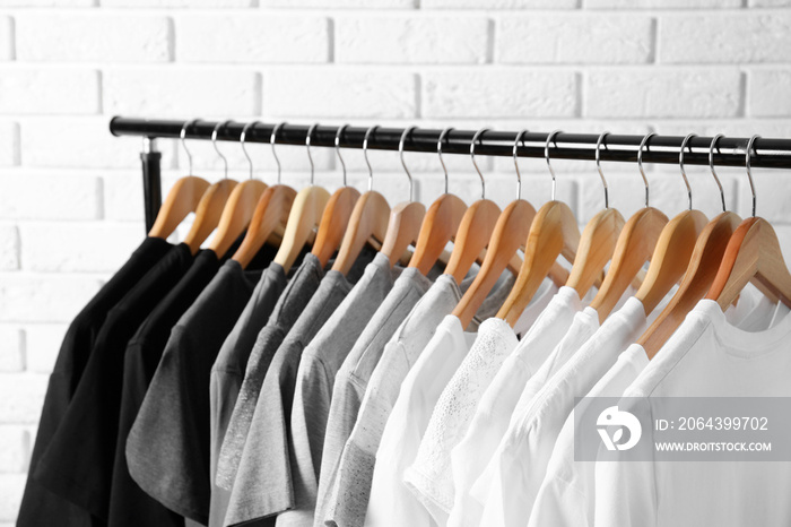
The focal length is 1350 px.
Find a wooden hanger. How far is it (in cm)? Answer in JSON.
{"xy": [694, 274], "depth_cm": 148.0}
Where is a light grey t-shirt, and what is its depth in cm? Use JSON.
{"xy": [262, 363], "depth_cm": 160.0}
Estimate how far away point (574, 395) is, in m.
1.40
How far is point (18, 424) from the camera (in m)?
2.31
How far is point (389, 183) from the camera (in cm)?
217.3
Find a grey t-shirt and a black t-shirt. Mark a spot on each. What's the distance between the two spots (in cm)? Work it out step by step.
Grey t-shirt: pixel (187, 398), depth: about 161.9 cm
Black t-shirt: pixel (103, 395), depth: about 168.0 cm
Gap in the image plane: about 11.3 cm
Depth gap = 168.0 - 161.9 = 6.1 cm
Distance = sqrt(gap in the image plane^2 + depth gap^2) = sqrt(11.3^2 + 6.1^2) = 12.8 cm
